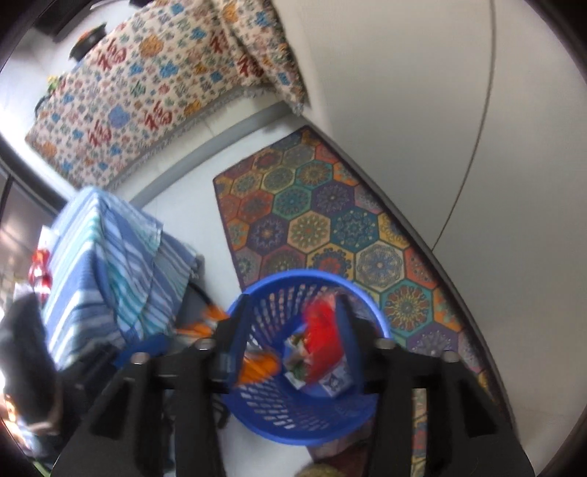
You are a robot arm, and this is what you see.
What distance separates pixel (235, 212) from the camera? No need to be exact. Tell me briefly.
In camera coordinates, pixel (235, 212) has a depth of 74 cm.

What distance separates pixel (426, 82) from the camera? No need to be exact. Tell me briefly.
In camera coordinates, pixel (426, 82) has a depth of 17 cm.

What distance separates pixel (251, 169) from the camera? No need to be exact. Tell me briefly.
In camera coordinates, pixel (251, 169) has a depth of 82 cm.

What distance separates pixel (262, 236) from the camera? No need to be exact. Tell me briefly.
In camera coordinates, pixel (262, 236) has a depth of 66 cm.

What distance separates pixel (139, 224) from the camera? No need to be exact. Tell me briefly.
In camera coordinates, pixel (139, 224) has a depth of 40 cm.

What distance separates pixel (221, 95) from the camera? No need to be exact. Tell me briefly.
In camera coordinates, pixel (221, 95) has a depth of 71 cm.

